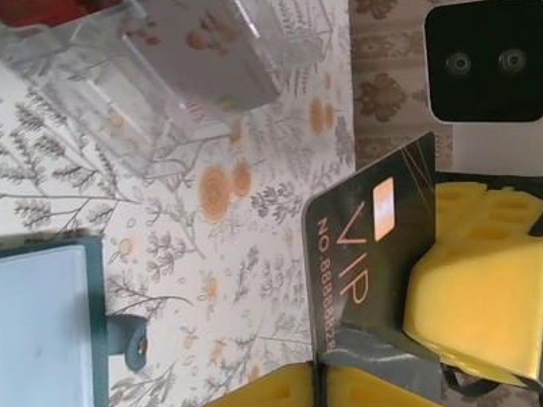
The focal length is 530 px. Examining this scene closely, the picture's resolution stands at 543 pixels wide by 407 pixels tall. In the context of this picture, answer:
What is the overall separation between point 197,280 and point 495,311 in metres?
0.263

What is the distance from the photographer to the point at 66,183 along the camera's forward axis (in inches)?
10.14

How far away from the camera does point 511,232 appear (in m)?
0.124

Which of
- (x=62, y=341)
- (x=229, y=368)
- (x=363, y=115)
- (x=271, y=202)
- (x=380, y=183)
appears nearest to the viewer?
(x=380, y=183)

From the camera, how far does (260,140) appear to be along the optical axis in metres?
0.441

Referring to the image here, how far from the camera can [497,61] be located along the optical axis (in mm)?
167

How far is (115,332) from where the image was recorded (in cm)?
27.4

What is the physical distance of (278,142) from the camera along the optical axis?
1.547ft

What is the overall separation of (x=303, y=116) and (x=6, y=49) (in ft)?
1.087

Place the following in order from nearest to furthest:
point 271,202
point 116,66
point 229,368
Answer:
point 116,66 < point 229,368 < point 271,202

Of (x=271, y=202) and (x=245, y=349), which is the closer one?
(x=245, y=349)

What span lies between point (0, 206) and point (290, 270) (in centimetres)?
30.9

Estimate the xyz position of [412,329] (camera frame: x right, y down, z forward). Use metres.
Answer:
(0.031, 0.028, 0.114)

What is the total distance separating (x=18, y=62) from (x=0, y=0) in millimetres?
30

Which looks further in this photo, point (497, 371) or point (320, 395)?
point (497, 371)

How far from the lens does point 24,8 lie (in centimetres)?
21.3

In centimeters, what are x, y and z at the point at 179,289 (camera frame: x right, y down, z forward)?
(-5.8, 5.4, 33.9)

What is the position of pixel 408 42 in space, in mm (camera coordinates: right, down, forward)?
(186, -218, 697)

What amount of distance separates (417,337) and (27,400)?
184 millimetres

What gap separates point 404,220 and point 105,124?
209 millimetres

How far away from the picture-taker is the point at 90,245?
0.863 ft

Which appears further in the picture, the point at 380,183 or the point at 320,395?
the point at 380,183

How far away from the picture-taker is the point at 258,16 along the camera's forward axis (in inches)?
17.01
